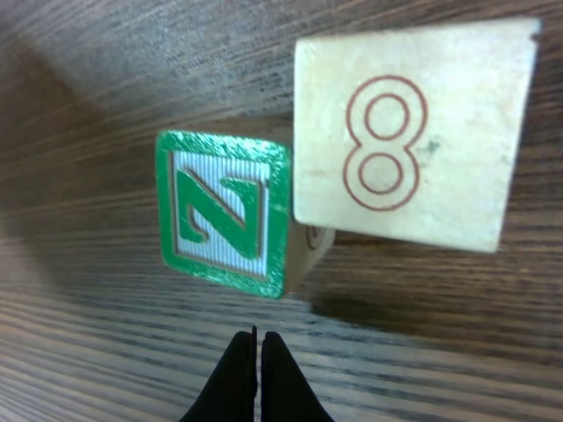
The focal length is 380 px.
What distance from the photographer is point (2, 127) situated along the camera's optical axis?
0.15 meters

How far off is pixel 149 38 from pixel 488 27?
88mm

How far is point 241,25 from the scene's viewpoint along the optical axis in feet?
0.29

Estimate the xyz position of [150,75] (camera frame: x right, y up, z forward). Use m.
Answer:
(-0.037, 0.039, 0.106)

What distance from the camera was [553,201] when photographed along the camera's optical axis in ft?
0.24

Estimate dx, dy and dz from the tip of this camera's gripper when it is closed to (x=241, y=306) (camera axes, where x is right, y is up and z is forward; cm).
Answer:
(-0.6, 0.5, 2.1)

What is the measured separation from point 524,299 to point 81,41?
137 mm

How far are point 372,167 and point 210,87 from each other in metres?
0.06

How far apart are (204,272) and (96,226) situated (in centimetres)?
8.1

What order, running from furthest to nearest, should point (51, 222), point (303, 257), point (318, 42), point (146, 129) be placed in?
point (51, 222), point (146, 129), point (303, 257), point (318, 42)

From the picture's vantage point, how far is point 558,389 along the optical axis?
0.270 feet

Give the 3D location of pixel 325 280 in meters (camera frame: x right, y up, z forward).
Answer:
(0.011, -0.018, 0.100)

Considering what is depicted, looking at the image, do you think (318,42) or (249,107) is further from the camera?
(249,107)

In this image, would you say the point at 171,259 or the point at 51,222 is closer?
the point at 171,259

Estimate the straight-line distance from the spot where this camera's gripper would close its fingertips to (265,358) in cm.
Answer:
1.8

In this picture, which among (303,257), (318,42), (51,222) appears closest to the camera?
(318,42)

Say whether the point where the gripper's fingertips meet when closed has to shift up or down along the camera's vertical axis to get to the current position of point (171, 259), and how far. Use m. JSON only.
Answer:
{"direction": "up", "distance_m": 0.024}

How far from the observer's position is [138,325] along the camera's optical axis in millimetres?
142

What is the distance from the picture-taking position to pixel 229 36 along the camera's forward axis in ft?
0.30

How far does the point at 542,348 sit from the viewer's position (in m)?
0.08

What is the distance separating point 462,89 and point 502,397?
7.5 cm

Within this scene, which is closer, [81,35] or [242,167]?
[242,167]

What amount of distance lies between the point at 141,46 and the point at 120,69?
1.1 cm

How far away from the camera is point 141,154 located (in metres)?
0.12

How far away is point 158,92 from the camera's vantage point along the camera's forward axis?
106mm

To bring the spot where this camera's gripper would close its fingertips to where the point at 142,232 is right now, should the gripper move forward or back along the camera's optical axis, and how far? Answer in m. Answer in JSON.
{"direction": "forward", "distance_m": 0.032}

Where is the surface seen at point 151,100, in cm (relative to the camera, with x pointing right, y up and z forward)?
(-3.8, 3.2, 10.9)
